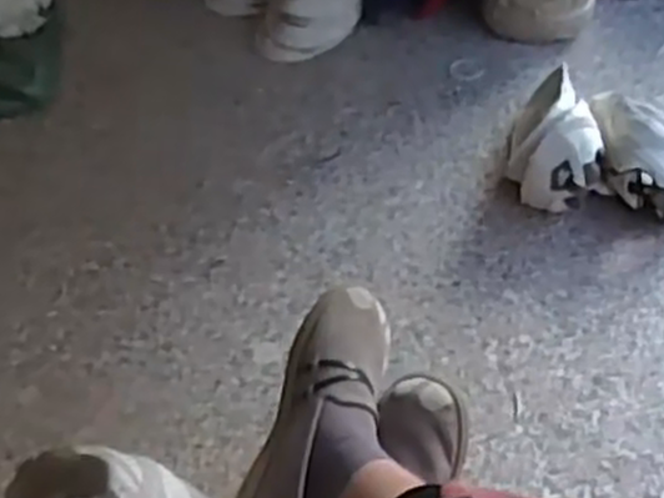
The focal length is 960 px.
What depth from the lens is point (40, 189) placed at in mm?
1321

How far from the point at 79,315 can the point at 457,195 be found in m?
0.486

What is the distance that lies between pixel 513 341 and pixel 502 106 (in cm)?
44.0

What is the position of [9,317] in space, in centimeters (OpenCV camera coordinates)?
(-36.6, 7.6, 116.5)

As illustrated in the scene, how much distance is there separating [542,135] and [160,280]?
19.65 inches

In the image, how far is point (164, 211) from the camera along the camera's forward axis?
128.1cm

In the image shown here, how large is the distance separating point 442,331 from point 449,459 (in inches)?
11.05

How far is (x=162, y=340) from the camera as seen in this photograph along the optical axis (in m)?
1.127

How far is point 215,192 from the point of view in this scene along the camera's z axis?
1.297 metres

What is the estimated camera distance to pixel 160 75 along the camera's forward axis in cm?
154.5

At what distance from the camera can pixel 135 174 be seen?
4.378 feet

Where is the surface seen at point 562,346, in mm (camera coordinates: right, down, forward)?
(258, 110, 1068)

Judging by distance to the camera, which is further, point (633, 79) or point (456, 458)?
point (633, 79)

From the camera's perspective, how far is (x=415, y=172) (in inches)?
51.00

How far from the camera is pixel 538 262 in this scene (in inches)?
45.55

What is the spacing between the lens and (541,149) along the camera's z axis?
115.2 centimetres

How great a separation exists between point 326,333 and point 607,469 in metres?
0.322

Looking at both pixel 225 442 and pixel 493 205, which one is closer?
pixel 225 442

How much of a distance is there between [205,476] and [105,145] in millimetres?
574

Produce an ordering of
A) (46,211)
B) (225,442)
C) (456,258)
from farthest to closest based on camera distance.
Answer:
(46,211) → (456,258) → (225,442)

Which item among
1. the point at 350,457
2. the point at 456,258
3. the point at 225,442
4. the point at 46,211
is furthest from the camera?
the point at 46,211

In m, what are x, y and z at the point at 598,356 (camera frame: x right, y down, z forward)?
(0.296, 0.120, 1.054)

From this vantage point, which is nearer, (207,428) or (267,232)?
(207,428)
